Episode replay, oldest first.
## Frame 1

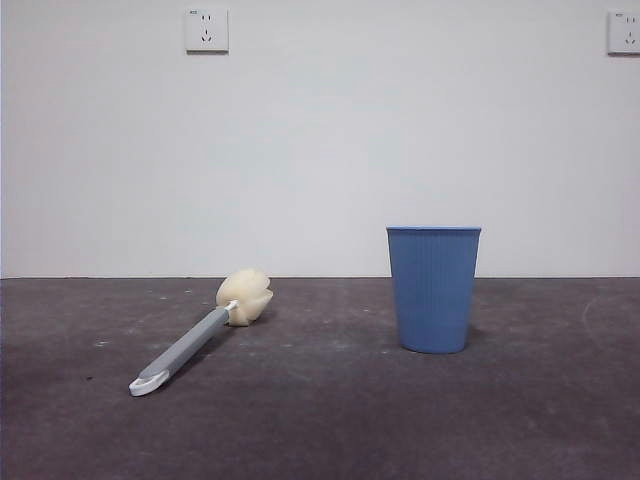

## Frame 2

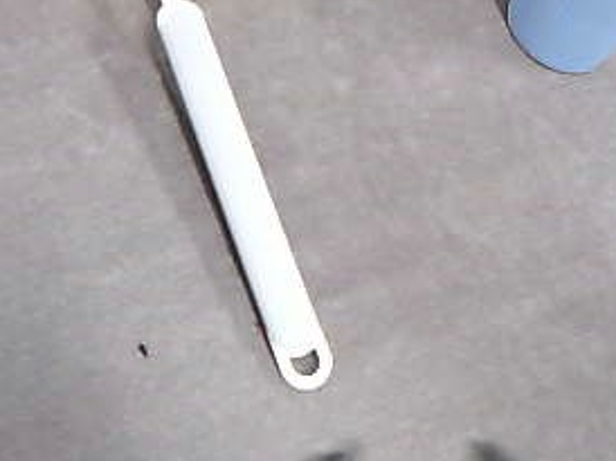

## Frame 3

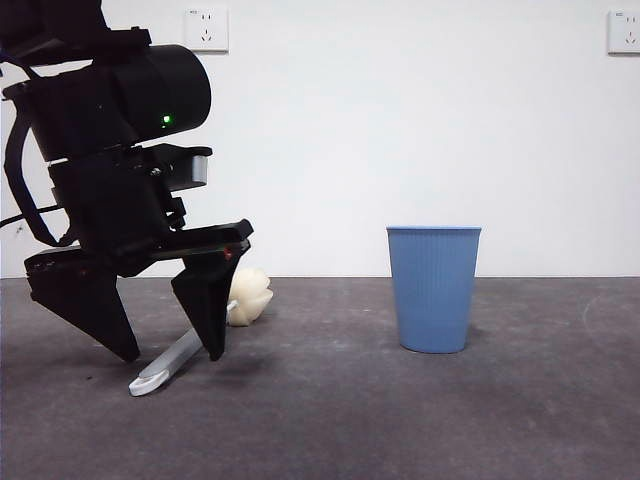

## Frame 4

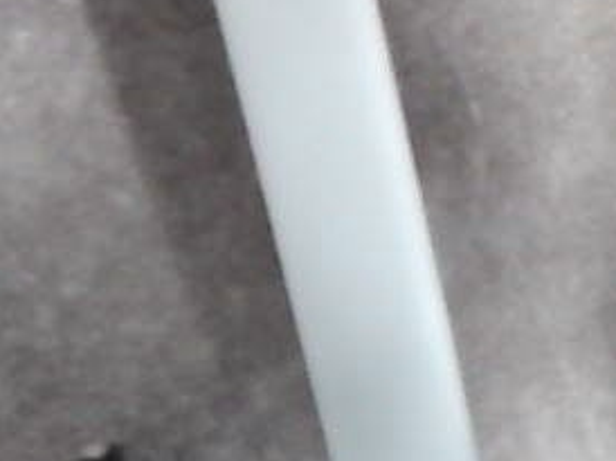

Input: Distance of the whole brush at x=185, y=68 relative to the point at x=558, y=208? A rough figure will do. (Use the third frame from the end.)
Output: The distance is about 17 centimeters.
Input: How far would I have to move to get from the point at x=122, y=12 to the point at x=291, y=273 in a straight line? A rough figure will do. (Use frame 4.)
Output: ~5 centimeters
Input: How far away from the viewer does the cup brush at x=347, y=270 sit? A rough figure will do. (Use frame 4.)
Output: Roughly 11 centimeters from the viewpoint.
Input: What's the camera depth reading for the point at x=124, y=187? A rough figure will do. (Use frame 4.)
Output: It's about 14 centimeters away.
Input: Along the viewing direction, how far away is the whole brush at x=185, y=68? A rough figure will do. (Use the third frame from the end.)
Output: 41 centimeters.
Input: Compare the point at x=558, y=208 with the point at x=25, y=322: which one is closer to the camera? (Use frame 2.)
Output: I'd say the point at x=25, y=322.
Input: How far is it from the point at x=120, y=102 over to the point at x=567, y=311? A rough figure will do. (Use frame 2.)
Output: About 20 centimeters apart.
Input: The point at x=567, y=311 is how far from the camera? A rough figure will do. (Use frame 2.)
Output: 42 centimeters from the camera.
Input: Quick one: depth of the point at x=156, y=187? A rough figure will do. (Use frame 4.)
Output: 14 centimeters.
